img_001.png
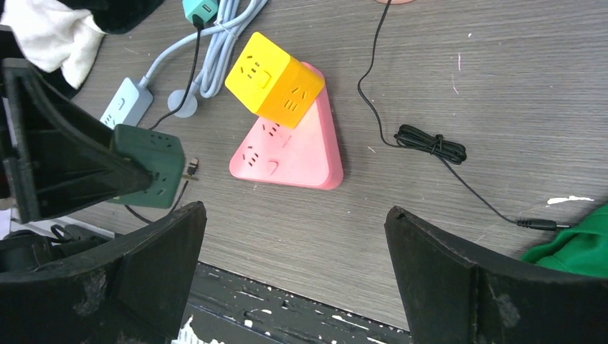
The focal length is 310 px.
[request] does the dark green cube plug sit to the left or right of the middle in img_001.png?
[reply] Left.
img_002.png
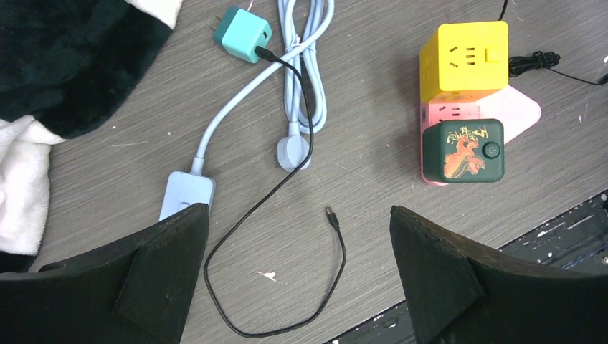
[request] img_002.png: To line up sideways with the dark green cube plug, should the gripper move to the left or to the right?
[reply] Right.
